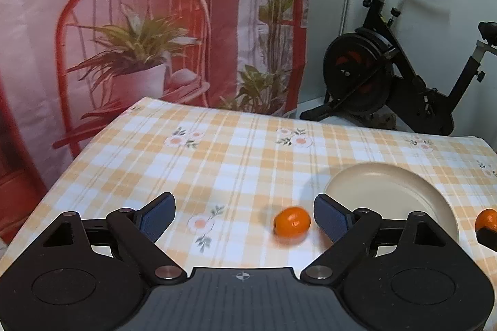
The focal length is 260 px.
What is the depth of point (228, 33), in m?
0.707
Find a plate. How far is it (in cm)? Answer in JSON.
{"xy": [386, 189], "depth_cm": 32.1}
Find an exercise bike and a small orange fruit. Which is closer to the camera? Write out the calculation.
Exercise bike: pixel (403, 76), depth ≈ 106.6 cm
Small orange fruit: pixel (292, 221), depth ≈ 25.9 cm
Comparison: 25.9 < 106.6
Closer: small orange fruit
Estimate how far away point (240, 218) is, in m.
0.293
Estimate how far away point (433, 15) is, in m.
0.994
